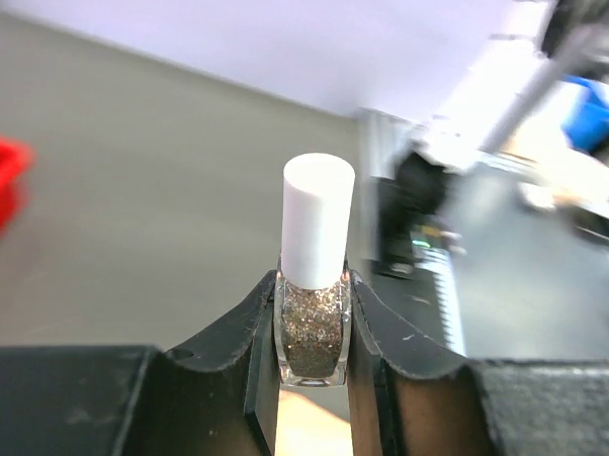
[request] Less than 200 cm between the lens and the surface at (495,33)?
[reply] yes
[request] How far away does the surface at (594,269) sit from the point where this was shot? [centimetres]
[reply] From where the picture was taken, the surface at (594,269) is about 69.7 cm away.
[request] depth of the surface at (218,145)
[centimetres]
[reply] The camera's distance to the surface at (218,145) comes out to 62.3 cm.
